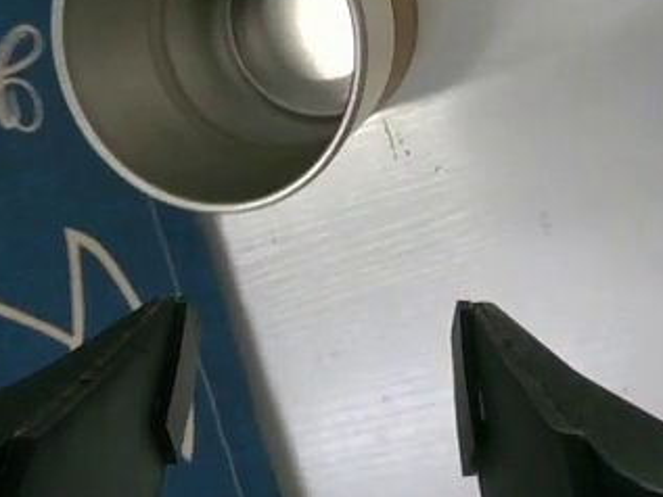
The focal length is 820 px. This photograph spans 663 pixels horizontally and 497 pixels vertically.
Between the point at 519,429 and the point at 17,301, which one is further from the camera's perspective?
the point at 17,301

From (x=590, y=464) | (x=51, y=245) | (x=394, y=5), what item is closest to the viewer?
(x=590, y=464)

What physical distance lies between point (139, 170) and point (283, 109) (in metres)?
0.075

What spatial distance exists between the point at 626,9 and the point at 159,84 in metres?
0.135

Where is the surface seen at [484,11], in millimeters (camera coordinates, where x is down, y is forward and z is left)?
(-71, 243, -46)

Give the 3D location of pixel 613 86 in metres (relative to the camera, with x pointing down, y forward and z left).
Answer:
(-0.048, 0.238, -0.083)

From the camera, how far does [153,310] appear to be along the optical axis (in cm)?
13.7

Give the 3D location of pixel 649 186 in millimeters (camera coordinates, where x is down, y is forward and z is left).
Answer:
(-19, 244, -96)

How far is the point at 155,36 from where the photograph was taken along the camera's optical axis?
0.232 meters

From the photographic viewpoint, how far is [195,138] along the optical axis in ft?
0.757

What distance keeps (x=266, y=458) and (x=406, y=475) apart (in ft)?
0.176

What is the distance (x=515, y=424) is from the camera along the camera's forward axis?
0.337 ft

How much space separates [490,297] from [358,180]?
0.058m

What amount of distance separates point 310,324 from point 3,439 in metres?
0.212

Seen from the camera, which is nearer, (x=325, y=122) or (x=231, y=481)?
(x=325, y=122)

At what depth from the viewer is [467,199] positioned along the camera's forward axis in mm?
263

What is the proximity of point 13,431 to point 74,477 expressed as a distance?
12 mm

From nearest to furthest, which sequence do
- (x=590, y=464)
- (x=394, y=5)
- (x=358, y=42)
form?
(x=590, y=464) < (x=358, y=42) < (x=394, y=5)

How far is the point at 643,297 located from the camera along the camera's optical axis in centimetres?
25.6

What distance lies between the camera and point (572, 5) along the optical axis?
234mm

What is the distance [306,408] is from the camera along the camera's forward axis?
307 mm

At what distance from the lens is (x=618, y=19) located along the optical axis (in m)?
0.232

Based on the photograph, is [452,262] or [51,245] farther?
[51,245]
